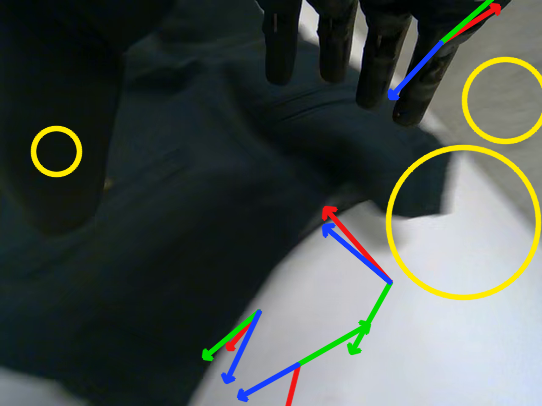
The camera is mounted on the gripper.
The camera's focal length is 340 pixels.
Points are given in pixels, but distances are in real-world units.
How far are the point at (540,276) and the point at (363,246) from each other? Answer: 0.359 m.
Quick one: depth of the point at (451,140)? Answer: 0.626 m.
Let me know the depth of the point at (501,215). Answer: 0.545 m.
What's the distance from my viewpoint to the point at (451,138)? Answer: 0.627 m.
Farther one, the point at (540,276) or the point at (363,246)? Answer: The point at (540,276).
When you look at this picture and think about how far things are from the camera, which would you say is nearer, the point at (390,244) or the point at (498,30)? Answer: The point at (390,244).
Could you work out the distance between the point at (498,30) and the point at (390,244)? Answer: 0.466 m.
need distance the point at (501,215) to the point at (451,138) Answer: 0.168 m.
